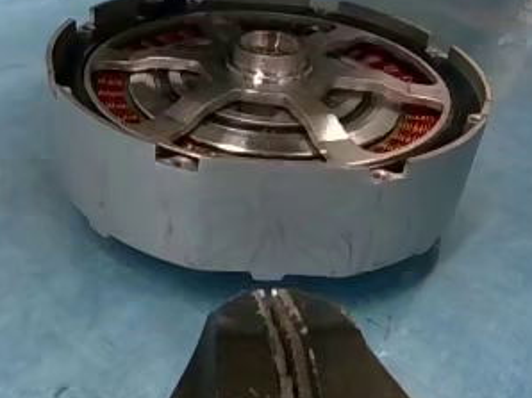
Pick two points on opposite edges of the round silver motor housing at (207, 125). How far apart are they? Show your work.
Actual size ≈ 7.9 cm
Endpoints: (53, 101), (469, 168)
Apparent size = √((469 − 53)² + (168 − 101)²) = 421 px
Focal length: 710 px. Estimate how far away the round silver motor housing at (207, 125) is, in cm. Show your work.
Depth = focal length × actual size / apparent size = 710 × 7.9 / 421 = 13.3 cm
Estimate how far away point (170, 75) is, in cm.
14.7
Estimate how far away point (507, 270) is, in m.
0.152
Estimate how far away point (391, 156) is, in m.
0.128
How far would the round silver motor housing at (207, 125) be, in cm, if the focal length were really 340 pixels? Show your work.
Depth = focal length × actual size / apparent size = 340 × 7.9 / 421 = 6.4 cm
